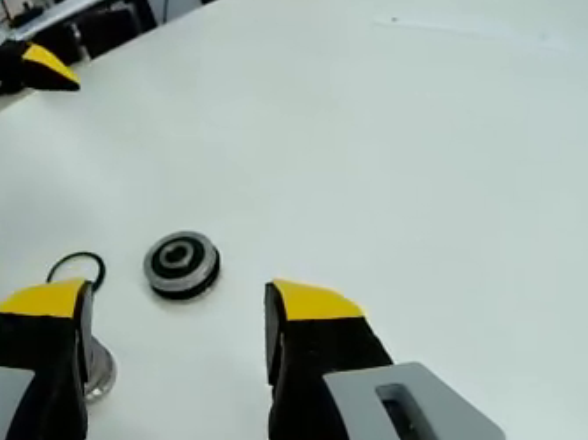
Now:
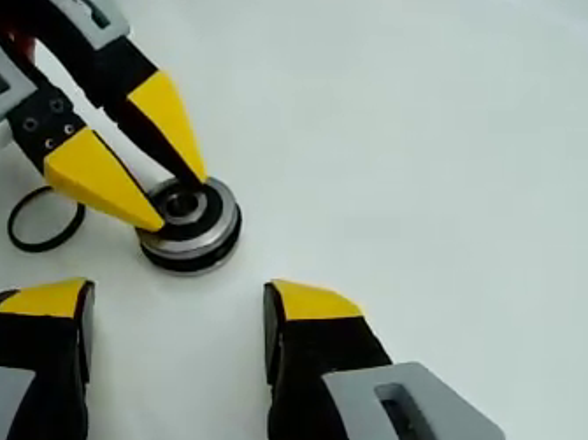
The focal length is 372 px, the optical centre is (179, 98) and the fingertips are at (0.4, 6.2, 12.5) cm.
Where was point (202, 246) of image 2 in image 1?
[194, 279]
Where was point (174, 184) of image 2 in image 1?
[169, 241]
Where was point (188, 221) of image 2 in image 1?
[181, 265]
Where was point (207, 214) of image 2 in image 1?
[195, 257]
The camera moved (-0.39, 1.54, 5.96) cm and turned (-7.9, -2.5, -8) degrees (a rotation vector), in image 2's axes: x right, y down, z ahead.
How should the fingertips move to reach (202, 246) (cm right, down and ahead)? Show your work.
Same point in image 1: (194, 279)
Lens distortion: too large to triangulate
Depth ≈ 12.6 cm
Right of the camera ≈ 0.8 cm
Down from the camera ≈ 5.3 cm
Offset = (right, down, depth) − fingertips = (0.8, 5.3, 12.6) − (0.4, 6.2, 12.5) = (0.4, -0.9, 0.1) cm
Between the fingers? yes
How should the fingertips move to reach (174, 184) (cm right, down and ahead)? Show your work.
Same point in image 1: (169, 241)
Lens distortion: small
Without the rotation = (169, 241) rotated by (7.9, 2.5, 8) degrees = (170, 183)
Shift in x = 170 − 174 = -4 px, too small to triangulate
Depth ≈ 15.3 cm
Right of the camera = (x − centre x) × depth ÷ focal length = (174 − 179) × 15.3 ÷ 372 = -0.2 cm
Down from the camera = (y − centre y) × depth ÷ focal length = (184 − 98) × 15.3 ÷ 372 = 3.5 cm
Offset = (right, down, depth) − fingertips = (-0.2, 3.5, 15.3) − (0.4, 6.2, 12.5) = (-0.6, -2.7, 2.8) cm
Between the fingers? no
